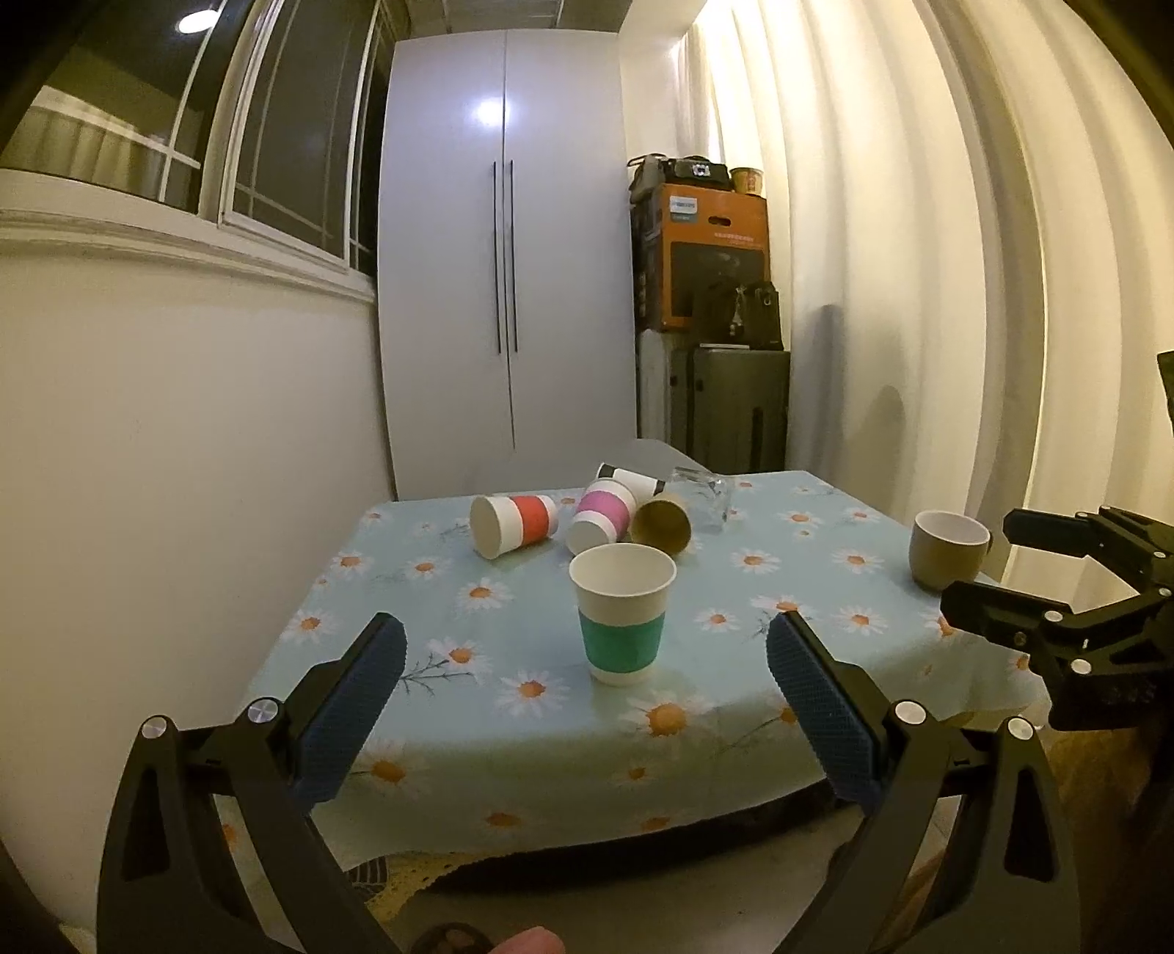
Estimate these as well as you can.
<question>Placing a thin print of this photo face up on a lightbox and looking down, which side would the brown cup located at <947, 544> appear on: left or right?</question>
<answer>Right</answer>
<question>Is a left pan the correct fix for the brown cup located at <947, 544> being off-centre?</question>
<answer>No</answer>
